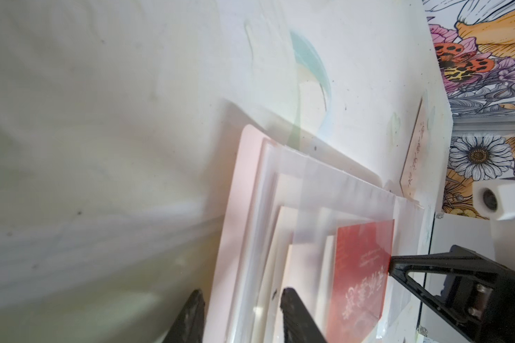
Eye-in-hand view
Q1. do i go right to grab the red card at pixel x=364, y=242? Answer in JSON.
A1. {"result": true}

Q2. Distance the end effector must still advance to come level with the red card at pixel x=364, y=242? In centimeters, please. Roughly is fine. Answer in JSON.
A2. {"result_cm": 8}

